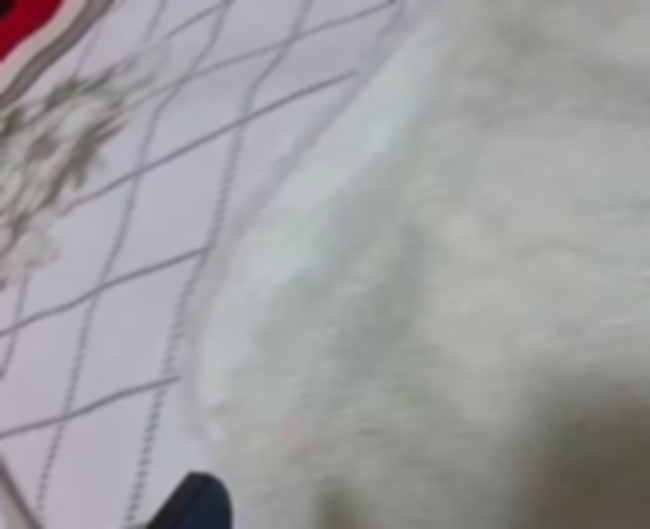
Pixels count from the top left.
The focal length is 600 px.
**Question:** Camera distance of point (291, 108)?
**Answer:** 0.285 m

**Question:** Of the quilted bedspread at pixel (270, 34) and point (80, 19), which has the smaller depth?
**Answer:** the quilted bedspread at pixel (270, 34)

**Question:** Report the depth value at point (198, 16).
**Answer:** 0.351 m

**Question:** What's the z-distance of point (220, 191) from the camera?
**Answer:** 0.282 m

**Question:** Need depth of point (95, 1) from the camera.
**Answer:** 0.397 m

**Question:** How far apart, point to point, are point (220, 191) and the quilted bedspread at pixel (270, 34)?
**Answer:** 0.101 m

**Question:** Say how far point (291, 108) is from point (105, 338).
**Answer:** 0.144 m

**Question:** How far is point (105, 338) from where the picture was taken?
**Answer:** 0.277 m

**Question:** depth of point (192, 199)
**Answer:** 0.287 m

